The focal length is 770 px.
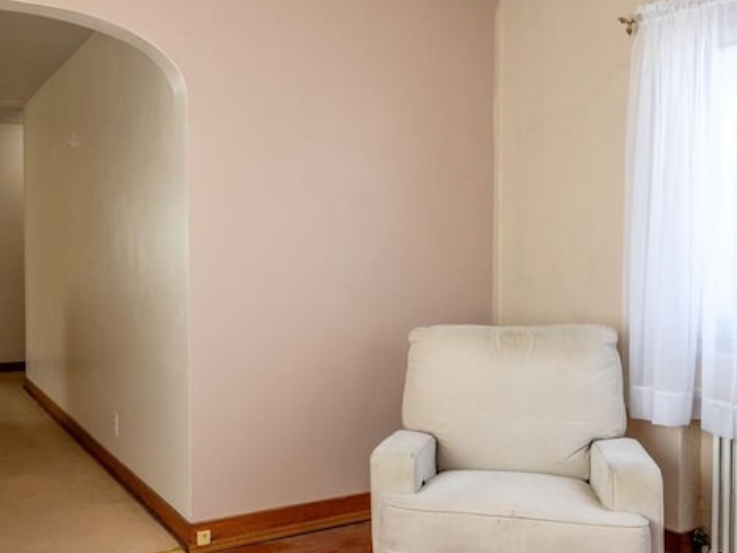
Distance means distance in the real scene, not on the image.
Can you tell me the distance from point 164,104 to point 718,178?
2221 mm

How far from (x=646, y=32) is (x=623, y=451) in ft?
5.25

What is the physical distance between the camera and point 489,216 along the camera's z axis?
12.6 ft

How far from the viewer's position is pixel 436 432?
283 cm

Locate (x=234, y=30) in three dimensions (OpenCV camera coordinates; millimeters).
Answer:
(-546, -1004, 3114)

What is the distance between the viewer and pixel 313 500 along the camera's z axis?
3331 millimetres

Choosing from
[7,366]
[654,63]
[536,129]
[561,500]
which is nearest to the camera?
[561,500]

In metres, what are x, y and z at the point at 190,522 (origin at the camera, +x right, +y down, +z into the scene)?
(-0.72, 0.99, 3.06)

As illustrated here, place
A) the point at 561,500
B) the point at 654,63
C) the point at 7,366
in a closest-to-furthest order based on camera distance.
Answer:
the point at 561,500 → the point at 654,63 → the point at 7,366

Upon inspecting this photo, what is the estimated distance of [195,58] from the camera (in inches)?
119

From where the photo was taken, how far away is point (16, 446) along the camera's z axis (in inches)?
186

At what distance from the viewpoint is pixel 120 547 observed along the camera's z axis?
3113 millimetres

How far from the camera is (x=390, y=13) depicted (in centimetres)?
349

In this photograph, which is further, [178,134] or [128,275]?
[128,275]

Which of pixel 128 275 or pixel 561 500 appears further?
pixel 128 275

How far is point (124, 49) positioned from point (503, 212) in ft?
6.83

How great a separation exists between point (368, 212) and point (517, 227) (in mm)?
770

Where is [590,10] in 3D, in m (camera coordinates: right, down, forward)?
(0.94, -1.14, 3.31)

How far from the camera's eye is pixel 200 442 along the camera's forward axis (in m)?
3.07

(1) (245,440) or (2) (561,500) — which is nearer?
(2) (561,500)

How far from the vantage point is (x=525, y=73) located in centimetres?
366

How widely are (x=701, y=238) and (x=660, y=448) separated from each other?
33.6 inches

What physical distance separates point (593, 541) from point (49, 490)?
282cm
